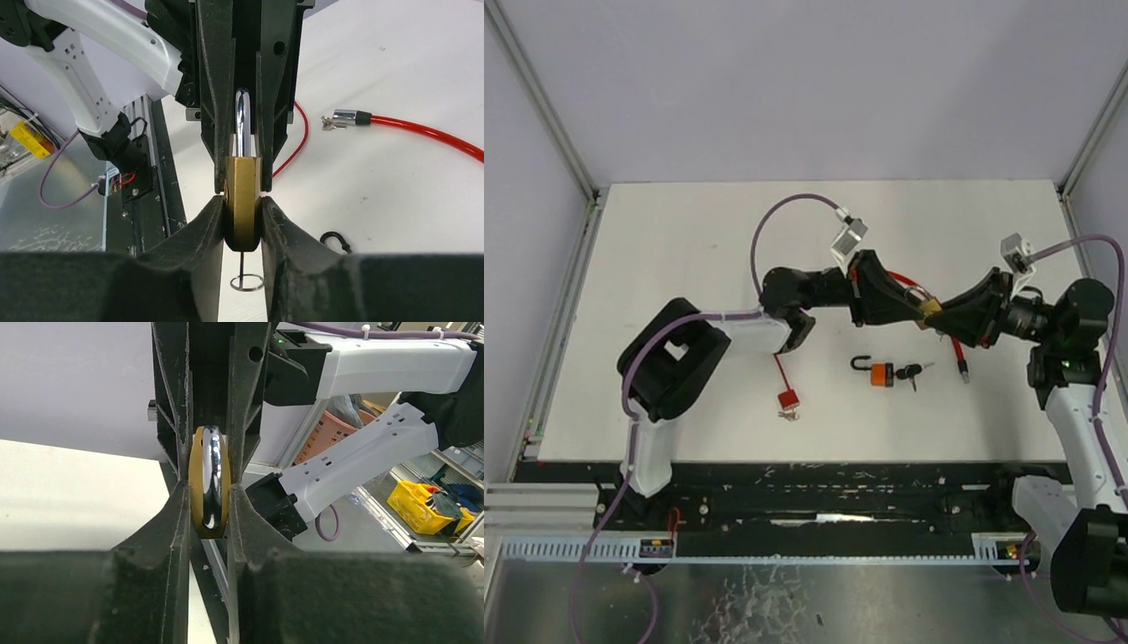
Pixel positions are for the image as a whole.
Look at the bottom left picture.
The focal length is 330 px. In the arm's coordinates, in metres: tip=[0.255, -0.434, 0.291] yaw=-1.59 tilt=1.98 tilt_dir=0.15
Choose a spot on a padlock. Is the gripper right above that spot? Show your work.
Padlock: pixel (210, 480)
Where the gripper would land: (209, 487)
Gap right in the picture ≈ -0.005 m
Gap up in the picture ≈ -0.016 m, ignoring height (the point only appears above the landing spot because of the viewpoint)
Picture right, in the arm's axes = (cos(yaw), sin(yaw)) = (cos(-1.59), sin(-1.59)) = (-0.019, -1.000)
Picture up, in the arm's axes = (-sin(yaw), cos(yaw)) = (1.000, -0.019)
Move = gap right · picture right + gap up · picture up = -0.005 · (-0.019, -1.000) + (-0.016) · (1.000, -0.019) = (-0.016, 0.005) m
New position = tip + move = (0.255, -0.434) + (-0.016, 0.005) = (0.239, -0.429) m
Length of the move = √((-0.016)² + 0.005²) = 0.017 m
Lined up (within 0.02 m)? 0.017 < 0.02, so yes
